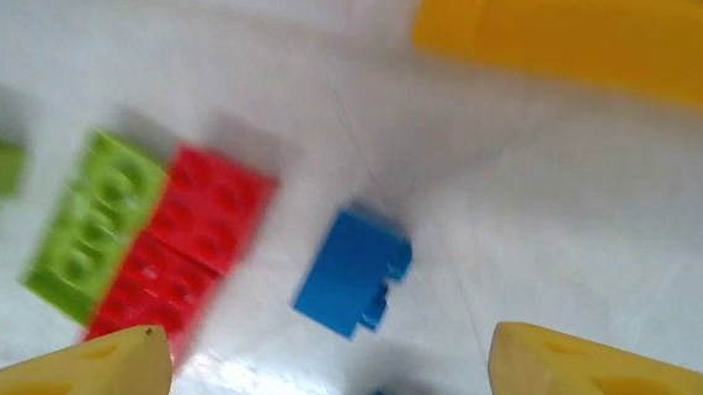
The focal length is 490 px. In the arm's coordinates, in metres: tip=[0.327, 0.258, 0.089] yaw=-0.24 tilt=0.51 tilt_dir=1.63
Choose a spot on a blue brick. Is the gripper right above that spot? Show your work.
Blue brick: at (366, 251)
Going straight down, the gripper lands at: (351, 298)
Gap right in the image ≈ 0.004 m
Gap up in the image ≈ 0.012 m
Image right, in the arm's axes = (cos(yaw), sin(yaw)) = (cos(-0.24), sin(-0.24)) = (0.971, -0.238)
Image up, in the arm's axes = (-sin(yaw), cos(yaw)) = (0.238, 0.971)
Move = gap right × image right + gap up × image up = 0.004 × (0.971, -0.238) + 0.012 × (0.238, 0.971) = (0.007, 0.011) m
Target = tip + move = (0.327, 0.258) + (0.007, 0.011) = (0.334, 0.269) m
Distance to move = √(0.007² + 0.011²) = 0.013 m
Lined up (within 0.02 m)? 0.013 < 0.02, so yes
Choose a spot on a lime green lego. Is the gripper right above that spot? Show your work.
Lime green lego: at (108, 203)
Going straight down, the gripper lands at: (351, 298)
Gap right in the image ≈ -0.085 m
Gap up in the image ≈ 0.026 m
Image right, in the arm's axes = (cos(yaw), sin(yaw)) = (cos(-0.24), sin(-0.24)) = (0.971, -0.238)
Image up, in the arm's axes = (-sin(yaw), cos(yaw)) = (0.238, 0.971)
Move = gap right × image right + gap up × image up = -0.085 × (0.971, -0.238) + 0.026 × (0.238, 0.971) = (-0.076, 0.045) m
Target = tip + move = (0.327, 0.258) + (-0.076, 0.045) = (0.251, 0.303) m
Distance to move = √((-0.076)² + 0.045²) = 0.088 m
Lined up (within 0.02 m)? 0.088 ≥ 0.02, so no
